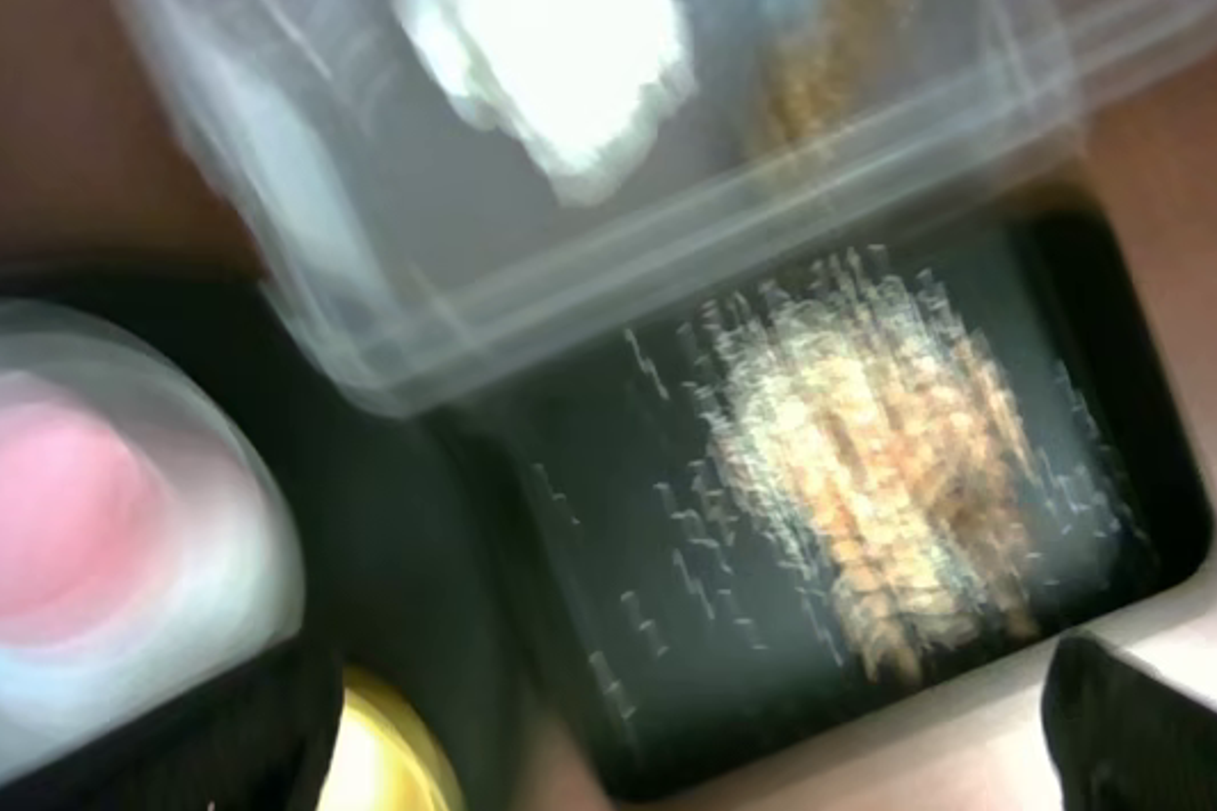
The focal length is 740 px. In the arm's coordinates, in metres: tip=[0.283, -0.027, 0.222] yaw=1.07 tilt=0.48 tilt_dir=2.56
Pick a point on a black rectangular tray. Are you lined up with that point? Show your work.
Black rectangular tray: at (702, 665)
Where the gripper would land: (667, 509)
Error right in the picture ≈ 0.016 m
Error up in the picture ≈ -0.068 m
Picture right, in the arm's axes = (cos(yaw), sin(yaw)) = (cos(1.07), sin(1.07)) = (0.480, 0.877)
Picture up, in the arm's axes = (-sin(yaw), cos(yaw)) = (-0.877, 0.480)
Move = error right · picture right + error up · picture up = 0.016 · (0.480, 0.877) + (-0.068) · (-0.877, 0.480) = (0.067, -0.019) m
New position = tip + move = (0.283, -0.027) + (0.067, -0.019) = (0.350, -0.046) m
Distance to move = √(0.067² + (-0.019)²) = 0.070 m
Lined up (within 0.02 m)? 0.070 ≥ 0.02, so no
